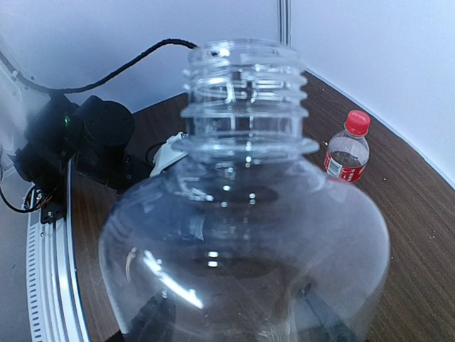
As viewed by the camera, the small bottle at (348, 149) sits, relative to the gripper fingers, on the right.
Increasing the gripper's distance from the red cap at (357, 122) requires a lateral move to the left.
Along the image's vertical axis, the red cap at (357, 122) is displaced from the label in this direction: up.
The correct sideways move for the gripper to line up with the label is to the right.
